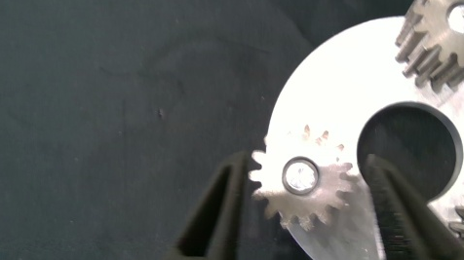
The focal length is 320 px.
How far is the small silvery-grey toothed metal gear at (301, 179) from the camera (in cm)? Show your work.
Real span ≈ 3.9 cm
Edge pixels: (254, 194), (351, 164)
Apparent span = √((351 − 254)² + (194 − 164)²) = 102 px
Depth = focal length × real span ÷ apparent span = 320 × 3.9 ÷ 102 = 12.2 cm
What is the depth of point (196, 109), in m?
0.17
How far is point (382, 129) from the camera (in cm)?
16.2
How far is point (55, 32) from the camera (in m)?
0.18
